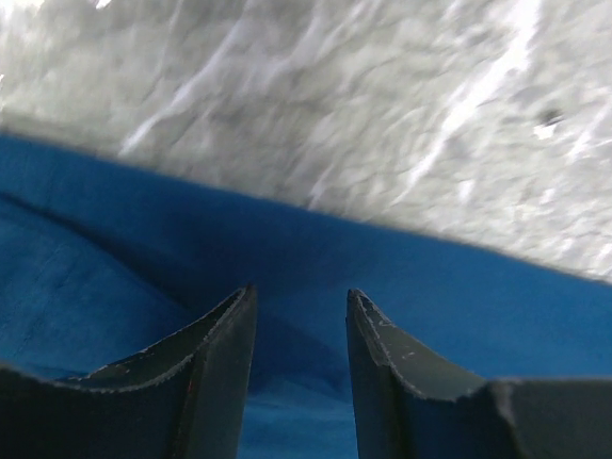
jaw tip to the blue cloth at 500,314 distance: 13.5 cm
